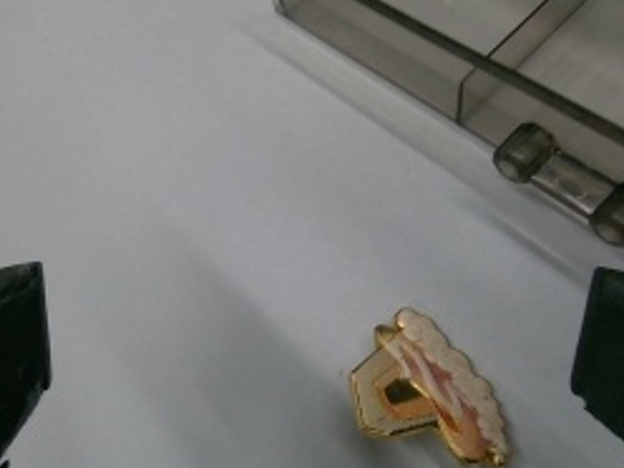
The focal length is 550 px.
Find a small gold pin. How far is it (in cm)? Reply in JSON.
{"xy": [418, 391], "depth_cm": 11.8}
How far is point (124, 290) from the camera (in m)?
0.157
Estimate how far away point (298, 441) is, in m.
0.127
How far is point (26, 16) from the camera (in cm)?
22.7
